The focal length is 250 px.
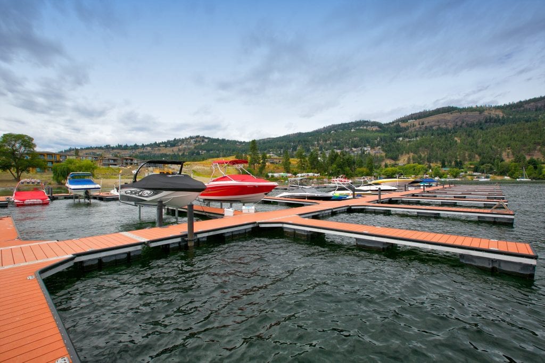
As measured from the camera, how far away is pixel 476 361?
3895 mm

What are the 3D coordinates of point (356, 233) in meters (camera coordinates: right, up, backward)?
(3.37, -2.09, -10.23)

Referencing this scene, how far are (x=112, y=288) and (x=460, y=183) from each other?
3745 inches

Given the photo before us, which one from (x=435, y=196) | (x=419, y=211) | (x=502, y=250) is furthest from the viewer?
(x=435, y=196)

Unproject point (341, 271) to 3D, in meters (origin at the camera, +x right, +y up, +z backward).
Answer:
(2.07, -2.71, -7.66)

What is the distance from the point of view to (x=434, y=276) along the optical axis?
730 centimetres

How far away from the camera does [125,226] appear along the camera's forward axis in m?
14.7

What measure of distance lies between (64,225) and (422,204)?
100 ft

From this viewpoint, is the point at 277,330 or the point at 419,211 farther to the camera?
the point at 419,211

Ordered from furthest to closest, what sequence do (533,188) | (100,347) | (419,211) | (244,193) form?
(533,188) > (419,211) > (244,193) > (100,347)

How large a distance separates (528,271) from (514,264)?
0.32 metres

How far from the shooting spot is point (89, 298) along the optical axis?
5.96m

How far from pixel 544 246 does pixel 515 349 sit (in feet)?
28.3

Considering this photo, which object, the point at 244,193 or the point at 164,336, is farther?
the point at 244,193

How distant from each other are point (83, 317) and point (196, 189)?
695cm

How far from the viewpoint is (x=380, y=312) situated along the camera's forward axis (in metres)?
5.33

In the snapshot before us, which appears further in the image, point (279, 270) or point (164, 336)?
point (279, 270)

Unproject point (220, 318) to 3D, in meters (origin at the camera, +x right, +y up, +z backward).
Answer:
(-1.06, -2.75, -5.13)

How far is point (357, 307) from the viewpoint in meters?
5.55

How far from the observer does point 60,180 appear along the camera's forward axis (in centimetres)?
5300

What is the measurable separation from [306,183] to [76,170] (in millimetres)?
57668

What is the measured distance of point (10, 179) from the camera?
61.2 metres

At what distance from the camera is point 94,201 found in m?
29.9
